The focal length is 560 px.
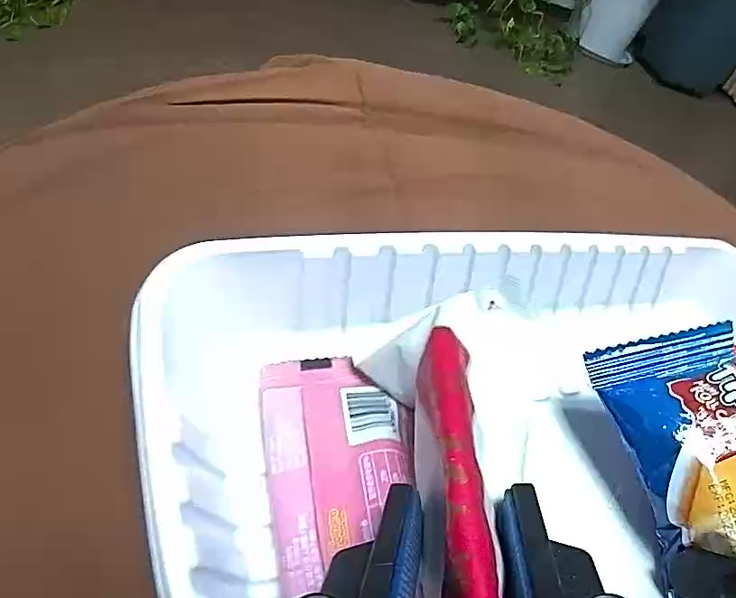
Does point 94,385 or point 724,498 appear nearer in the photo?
point 724,498

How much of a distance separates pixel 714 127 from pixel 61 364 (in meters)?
2.189

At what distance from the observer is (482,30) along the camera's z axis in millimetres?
1622

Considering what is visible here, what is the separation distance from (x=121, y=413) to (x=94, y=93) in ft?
3.804

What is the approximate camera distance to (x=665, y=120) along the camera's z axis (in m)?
1.615

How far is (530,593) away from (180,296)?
0.132 metres

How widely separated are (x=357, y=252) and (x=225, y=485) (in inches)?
3.35

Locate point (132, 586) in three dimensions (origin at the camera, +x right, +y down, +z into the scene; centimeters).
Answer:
(-7.6, 8.4, 14.3)

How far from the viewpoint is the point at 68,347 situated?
0.190 m

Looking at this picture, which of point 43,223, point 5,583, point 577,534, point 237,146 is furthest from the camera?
point 237,146

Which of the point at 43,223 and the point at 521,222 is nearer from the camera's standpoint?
the point at 43,223

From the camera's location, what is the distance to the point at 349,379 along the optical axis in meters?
0.189

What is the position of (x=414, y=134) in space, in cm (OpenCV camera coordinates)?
(2.5, -9.5, 31.0)

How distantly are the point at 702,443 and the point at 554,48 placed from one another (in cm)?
174.3

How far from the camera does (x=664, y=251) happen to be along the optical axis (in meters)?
0.223

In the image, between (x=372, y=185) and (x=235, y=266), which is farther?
(x=372, y=185)

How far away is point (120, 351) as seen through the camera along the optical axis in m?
0.194

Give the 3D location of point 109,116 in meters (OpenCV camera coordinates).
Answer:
(-0.143, -0.101, 0.271)

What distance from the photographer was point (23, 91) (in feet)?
3.457

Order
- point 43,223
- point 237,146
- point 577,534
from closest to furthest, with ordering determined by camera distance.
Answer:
1. point 577,534
2. point 43,223
3. point 237,146

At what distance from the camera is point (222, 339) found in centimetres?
18.4

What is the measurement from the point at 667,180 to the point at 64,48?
1421mm

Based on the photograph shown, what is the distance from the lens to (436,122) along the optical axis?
323mm
